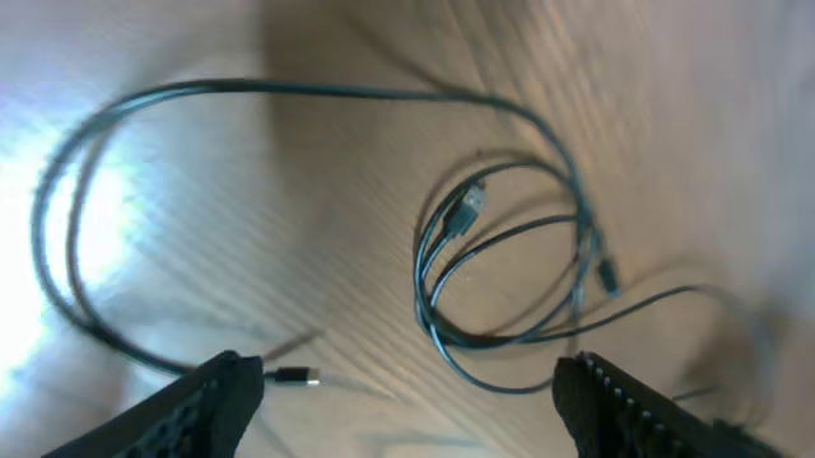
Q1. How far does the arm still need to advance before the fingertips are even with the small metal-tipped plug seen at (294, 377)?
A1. Approximately 11.5cm.

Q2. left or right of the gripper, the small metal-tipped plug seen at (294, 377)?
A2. Left.

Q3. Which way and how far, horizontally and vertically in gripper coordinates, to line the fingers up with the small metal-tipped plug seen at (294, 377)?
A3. Left by 7.0cm; down by 11.9cm.

